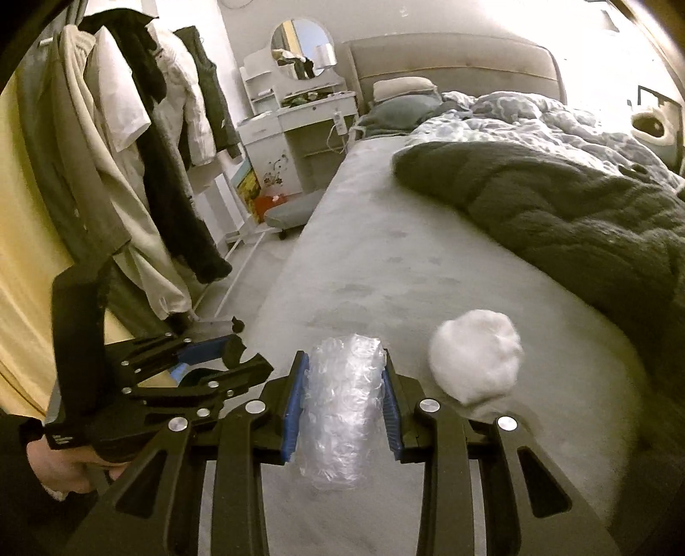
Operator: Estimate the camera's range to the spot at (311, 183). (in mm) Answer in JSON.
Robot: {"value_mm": 1778}
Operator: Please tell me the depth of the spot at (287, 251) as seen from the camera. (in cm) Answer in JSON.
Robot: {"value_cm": 129.3}
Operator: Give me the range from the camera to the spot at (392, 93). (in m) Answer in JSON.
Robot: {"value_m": 1.065}
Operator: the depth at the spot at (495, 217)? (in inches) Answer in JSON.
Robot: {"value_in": 11.2}
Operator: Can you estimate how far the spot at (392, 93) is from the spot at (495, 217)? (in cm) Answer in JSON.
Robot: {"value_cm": 120.0}
